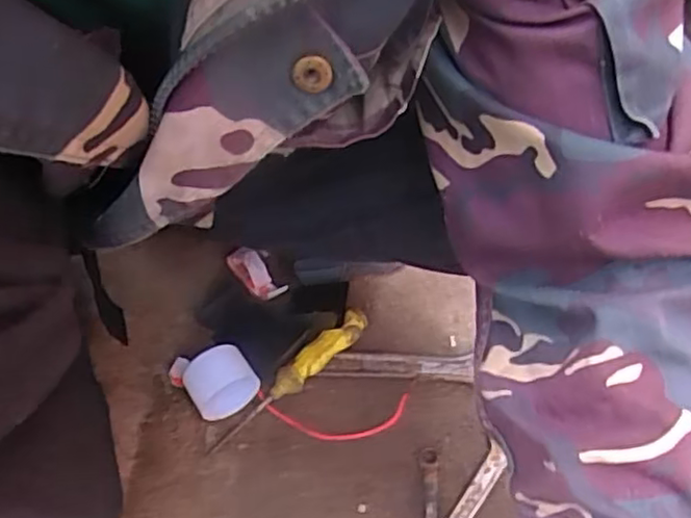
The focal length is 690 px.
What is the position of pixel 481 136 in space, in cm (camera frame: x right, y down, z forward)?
(6.1, -5.5, 31.1)

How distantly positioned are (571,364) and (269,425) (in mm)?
385

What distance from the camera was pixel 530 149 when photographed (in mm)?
292

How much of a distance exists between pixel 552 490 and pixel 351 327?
378 mm

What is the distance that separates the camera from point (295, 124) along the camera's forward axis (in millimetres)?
249

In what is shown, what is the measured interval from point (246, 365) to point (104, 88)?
44.1cm

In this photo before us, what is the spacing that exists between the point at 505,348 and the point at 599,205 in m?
0.10

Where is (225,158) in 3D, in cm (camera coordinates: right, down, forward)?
(-4.4, -3.7, 25.3)

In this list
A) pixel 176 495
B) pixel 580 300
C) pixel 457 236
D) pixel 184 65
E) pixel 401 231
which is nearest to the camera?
pixel 184 65

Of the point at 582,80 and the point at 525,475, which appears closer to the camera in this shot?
the point at 582,80

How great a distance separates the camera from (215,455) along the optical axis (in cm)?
61.6

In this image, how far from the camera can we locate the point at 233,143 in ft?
0.82

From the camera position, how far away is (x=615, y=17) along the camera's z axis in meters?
0.26

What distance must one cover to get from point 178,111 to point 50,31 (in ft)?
0.19

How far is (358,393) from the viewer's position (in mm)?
658

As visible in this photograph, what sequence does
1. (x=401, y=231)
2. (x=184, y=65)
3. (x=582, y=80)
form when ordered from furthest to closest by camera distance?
1. (x=401, y=231)
2. (x=582, y=80)
3. (x=184, y=65)

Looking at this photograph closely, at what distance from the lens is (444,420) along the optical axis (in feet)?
2.15

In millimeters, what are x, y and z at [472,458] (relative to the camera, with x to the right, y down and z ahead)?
(117, 183, 634)

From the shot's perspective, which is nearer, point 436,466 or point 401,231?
point 401,231

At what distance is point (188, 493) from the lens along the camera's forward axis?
587mm

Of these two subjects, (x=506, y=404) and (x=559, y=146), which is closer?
(x=559, y=146)

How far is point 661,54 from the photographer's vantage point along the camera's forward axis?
11.25 inches

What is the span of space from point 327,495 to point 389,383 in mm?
119
